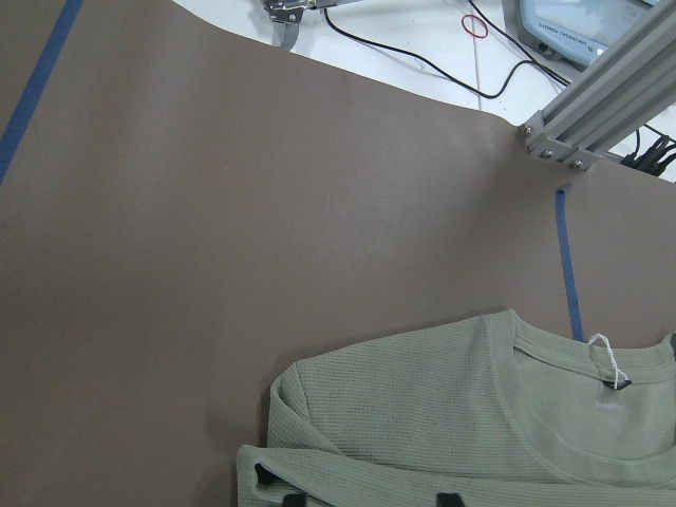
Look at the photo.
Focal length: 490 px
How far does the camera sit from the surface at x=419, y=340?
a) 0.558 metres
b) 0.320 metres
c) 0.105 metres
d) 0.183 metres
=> b)
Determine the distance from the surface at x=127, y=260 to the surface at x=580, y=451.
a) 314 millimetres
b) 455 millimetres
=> a)
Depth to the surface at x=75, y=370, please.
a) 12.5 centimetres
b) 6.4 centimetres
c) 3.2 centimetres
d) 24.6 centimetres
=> d)
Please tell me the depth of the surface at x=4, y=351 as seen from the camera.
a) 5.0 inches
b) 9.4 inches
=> b)
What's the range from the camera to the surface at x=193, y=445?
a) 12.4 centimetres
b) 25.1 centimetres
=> b)
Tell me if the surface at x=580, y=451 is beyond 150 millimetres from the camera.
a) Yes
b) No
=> a)
